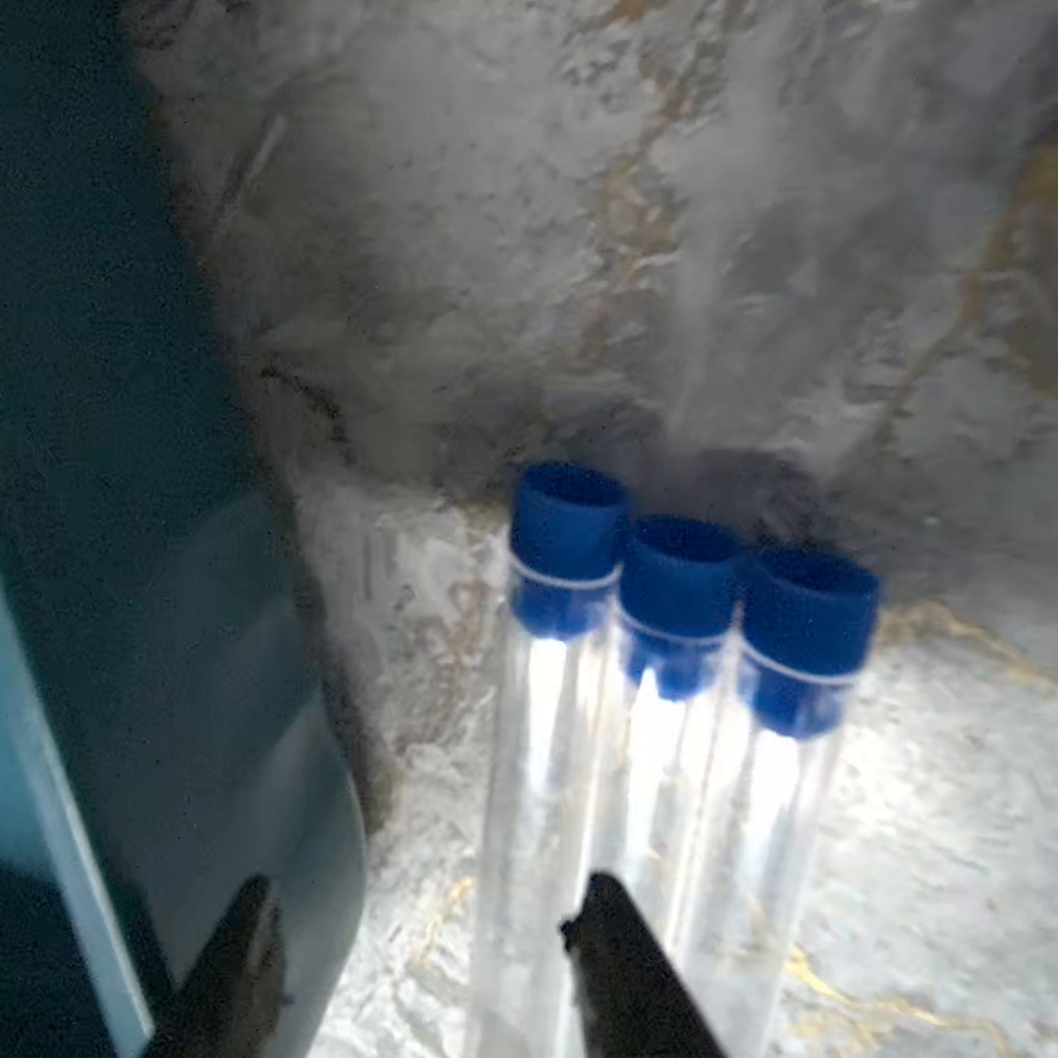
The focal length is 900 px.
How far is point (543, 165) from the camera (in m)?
0.119
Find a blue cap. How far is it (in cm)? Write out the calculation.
Position in the image: (569, 508)
Endpoints: (510, 542), (617, 560)
Span in the image = sqrt((617 - 510)^2 + (560 - 542)^2) = 109 px
True span ≈ 1.4 cm
Depth = focal length * true span / span in the image = 900 * 1.4 / 109 = 11.6 cm
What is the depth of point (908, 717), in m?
0.119
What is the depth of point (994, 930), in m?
0.121
